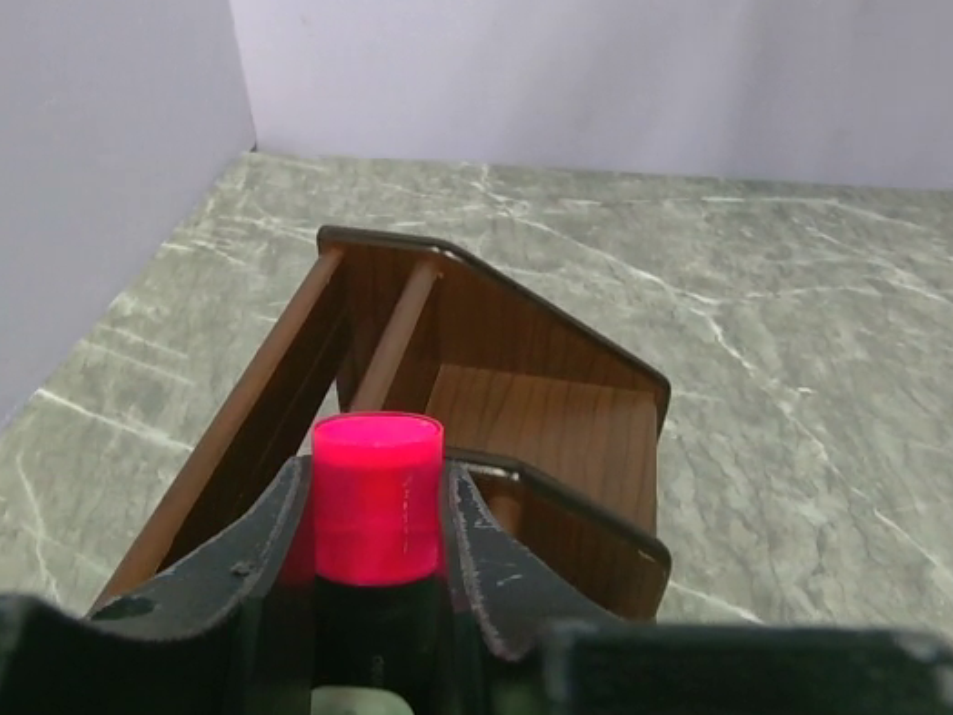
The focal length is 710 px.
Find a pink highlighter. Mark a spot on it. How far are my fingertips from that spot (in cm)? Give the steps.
Where the fingertips would meet: pixel (385, 480), depth ≈ 14.9 cm
Pink highlighter: pixel (377, 463), depth ≈ 13.4 cm
Forward = object depth - fingertip depth = 13.4 - 14.9 = -1.5 cm
Right of the fingertips ≈ -0.1 cm
Down from the fingertips ≈ -0.5 cm
Straight-line distance = √(forward² + right² + down²) = √((-1.5)² + (-0.1)² + (-0.5)²) = 1.6 cm
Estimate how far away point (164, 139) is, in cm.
51.5
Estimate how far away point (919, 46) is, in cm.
50.9
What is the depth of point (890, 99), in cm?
53.2
